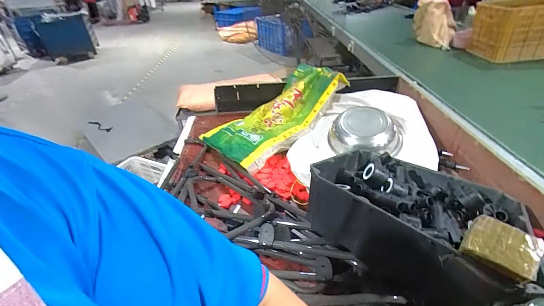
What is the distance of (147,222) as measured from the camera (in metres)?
0.220

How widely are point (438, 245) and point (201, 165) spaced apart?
1.081 m

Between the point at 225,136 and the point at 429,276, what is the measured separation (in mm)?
1120

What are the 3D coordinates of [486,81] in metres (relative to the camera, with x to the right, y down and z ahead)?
(1.266, -0.423, 1.648)

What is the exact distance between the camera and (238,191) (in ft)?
3.709

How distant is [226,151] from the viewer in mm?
1326

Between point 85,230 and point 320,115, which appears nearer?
point 85,230

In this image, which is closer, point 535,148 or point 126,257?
point 126,257

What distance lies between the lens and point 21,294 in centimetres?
14.1

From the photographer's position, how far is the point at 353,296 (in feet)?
2.015

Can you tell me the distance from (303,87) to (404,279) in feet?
3.865

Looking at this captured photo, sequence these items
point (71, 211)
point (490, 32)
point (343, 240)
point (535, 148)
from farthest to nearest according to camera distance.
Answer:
1. point (490, 32)
2. point (535, 148)
3. point (343, 240)
4. point (71, 211)

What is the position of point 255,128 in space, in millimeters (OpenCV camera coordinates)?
(-83, -126, 1433)

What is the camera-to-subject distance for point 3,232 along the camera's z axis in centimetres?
14.7

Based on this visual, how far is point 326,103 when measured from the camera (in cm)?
149.3

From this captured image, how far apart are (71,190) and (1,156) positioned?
41 mm

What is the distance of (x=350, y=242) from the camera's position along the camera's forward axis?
0.670 m

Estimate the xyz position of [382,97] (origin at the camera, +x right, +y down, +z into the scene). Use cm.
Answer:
(58.4, -29.0, 146.8)

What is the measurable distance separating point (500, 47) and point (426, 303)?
1.837 metres

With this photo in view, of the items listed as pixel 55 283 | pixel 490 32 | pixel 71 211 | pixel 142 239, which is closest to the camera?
pixel 55 283

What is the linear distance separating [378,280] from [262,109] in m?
1.082

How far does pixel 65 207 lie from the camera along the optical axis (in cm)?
17.7

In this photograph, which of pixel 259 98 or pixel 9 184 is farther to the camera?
pixel 259 98
